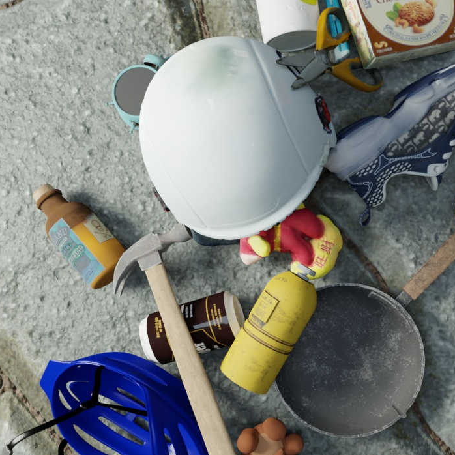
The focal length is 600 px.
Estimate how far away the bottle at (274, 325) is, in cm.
75.7
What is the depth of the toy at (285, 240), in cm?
79.9
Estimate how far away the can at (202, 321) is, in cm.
80.1
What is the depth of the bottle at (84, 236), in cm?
82.1
